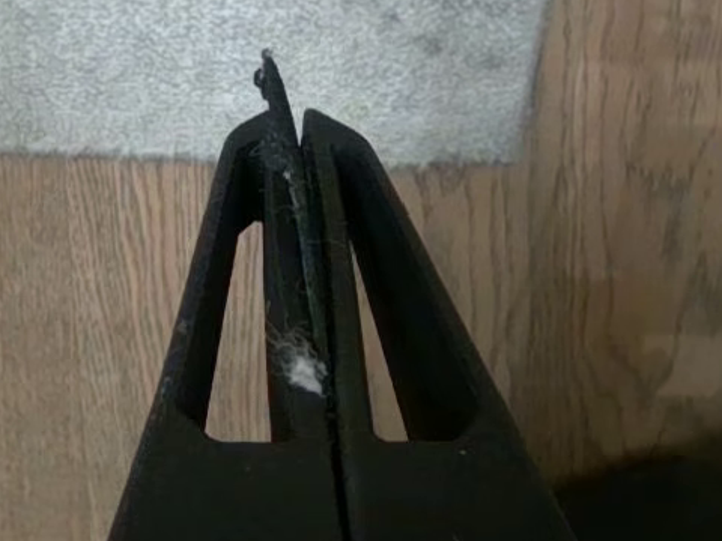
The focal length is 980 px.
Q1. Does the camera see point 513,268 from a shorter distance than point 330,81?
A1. No

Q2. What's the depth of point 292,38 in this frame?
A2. 0.45 metres

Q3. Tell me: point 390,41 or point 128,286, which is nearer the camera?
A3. Point 390,41

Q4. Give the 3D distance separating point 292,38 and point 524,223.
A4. 0.17 metres

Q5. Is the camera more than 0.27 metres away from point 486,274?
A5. Yes

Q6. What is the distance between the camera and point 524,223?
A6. 0.54 metres

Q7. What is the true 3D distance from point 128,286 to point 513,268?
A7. 0.21 metres

